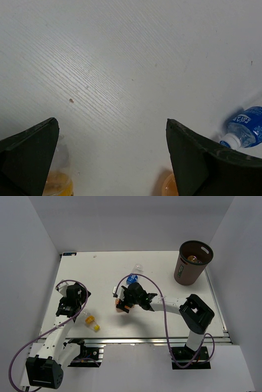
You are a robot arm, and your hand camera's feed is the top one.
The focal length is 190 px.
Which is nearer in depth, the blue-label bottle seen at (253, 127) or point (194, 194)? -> The nearer one is point (194, 194).
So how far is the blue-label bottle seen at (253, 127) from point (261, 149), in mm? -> Estimated: 151mm.
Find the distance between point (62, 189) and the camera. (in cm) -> 21.6cm from the camera.
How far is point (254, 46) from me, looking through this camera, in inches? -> That's 17.9in.
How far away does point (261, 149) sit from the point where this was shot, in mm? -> 471mm, roughly.
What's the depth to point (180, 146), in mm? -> 115mm.
